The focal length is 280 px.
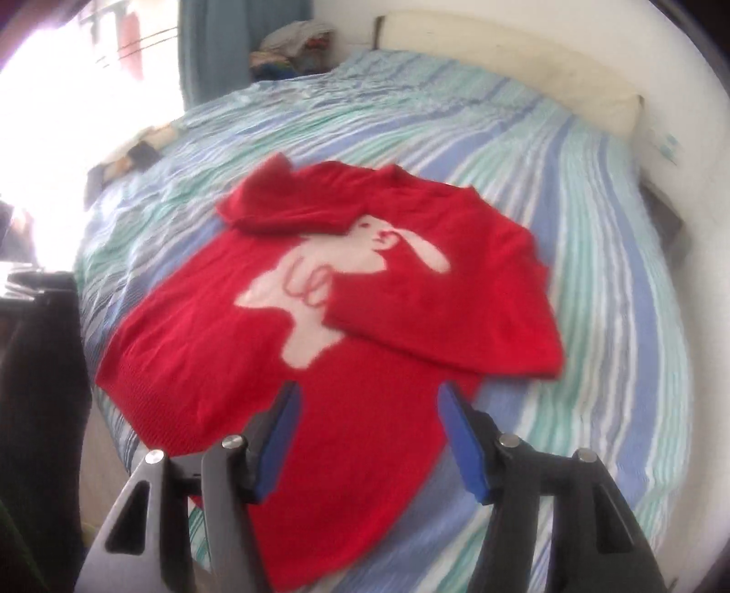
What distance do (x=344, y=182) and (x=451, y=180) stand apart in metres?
0.167

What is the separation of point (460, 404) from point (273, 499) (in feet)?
0.526

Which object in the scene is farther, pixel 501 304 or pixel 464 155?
pixel 464 155

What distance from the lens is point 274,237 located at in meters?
0.309

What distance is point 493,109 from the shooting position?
2.778ft

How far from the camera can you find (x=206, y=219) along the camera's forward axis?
0.337 m

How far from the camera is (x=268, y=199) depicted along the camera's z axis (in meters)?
0.335

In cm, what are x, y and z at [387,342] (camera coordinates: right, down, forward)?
(1.5, 2.6, 23.6)

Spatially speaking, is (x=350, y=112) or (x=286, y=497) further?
(x=350, y=112)

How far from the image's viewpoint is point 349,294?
26.0 centimetres

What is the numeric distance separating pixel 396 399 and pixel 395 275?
0.123 meters

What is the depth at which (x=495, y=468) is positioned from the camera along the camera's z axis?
64 mm

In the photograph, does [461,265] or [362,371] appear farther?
[461,265]

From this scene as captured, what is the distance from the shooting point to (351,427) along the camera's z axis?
0.196 m

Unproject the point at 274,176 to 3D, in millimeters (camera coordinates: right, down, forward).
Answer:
(-129, -182, 335)

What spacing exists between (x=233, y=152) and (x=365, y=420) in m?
0.564

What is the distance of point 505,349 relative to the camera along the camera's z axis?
23.2 centimetres

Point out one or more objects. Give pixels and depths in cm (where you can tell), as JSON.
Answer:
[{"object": "striped bed cover", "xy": [570, 191], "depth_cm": 44.1}, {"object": "white bunny", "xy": [320, 291], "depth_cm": 26.5}, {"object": "blue curtain", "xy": [214, 46]}, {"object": "little sweater", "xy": [365, 366], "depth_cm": 22.5}, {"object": "pale headboard", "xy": [501, 54]}]
